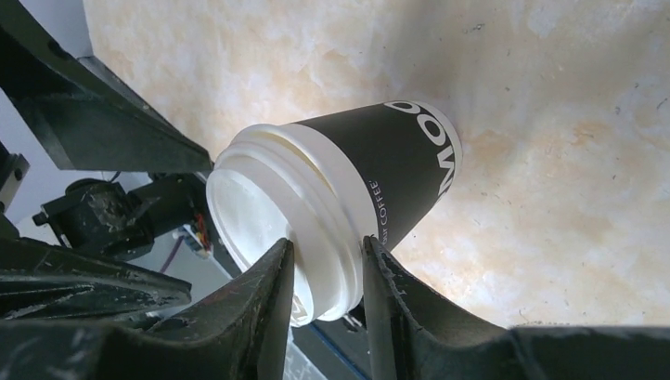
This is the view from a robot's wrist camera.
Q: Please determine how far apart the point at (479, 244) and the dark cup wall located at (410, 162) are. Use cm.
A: 9.4cm
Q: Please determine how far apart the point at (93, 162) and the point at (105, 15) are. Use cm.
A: 38.9cm
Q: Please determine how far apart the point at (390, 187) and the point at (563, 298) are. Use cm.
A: 13.0cm
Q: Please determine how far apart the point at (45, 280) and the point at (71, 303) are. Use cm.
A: 2.3cm
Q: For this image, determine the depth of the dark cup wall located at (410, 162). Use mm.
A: 183mm
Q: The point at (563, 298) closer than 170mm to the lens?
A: no
